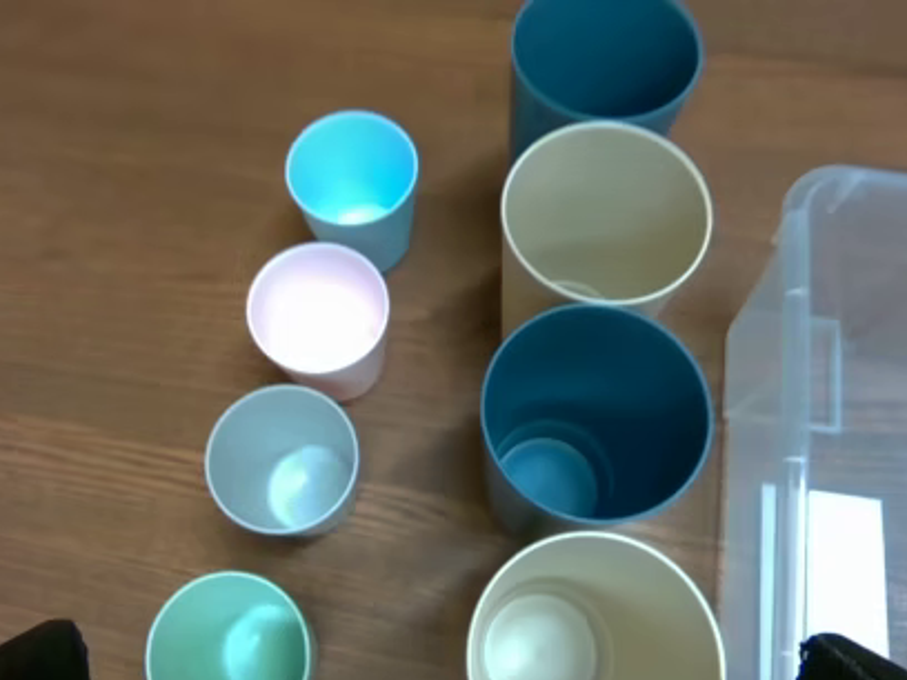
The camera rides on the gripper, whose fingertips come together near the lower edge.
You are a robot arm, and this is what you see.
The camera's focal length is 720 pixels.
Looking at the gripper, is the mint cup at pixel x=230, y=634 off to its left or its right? left
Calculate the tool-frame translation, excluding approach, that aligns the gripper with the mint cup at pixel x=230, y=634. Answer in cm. left 12 cm, down 23 cm
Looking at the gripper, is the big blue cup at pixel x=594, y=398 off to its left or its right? right
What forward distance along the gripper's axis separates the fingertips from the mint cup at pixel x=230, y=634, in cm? 24 cm
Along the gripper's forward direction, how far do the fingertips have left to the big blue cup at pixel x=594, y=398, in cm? 27 cm
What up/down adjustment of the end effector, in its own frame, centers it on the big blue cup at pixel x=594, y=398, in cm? down 9 cm
